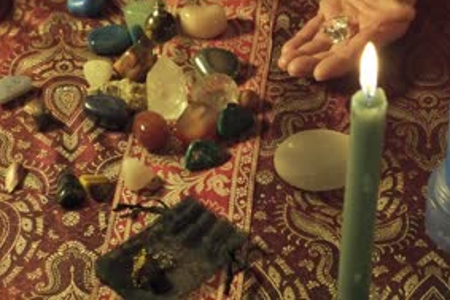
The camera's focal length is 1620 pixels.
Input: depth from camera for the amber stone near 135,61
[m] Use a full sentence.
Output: The camera sees the amber stone near 135,61 at a depth of 1.309 metres.
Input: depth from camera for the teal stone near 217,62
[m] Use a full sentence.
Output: The camera sees the teal stone near 217,62 at a depth of 1.320 metres.
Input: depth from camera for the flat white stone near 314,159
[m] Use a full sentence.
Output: The camera sees the flat white stone near 314,159 at a depth of 1.231 metres.
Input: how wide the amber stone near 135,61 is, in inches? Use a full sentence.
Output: The width across the amber stone near 135,61 works out to 0.9 inches.
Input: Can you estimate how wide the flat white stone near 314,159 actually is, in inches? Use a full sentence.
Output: From the image, the width of the flat white stone near 314,159 is estimated at 2.2 inches.
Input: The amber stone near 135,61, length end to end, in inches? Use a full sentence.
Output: Measured along its longest side, the amber stone near 135,61 is about 1.4 inches.
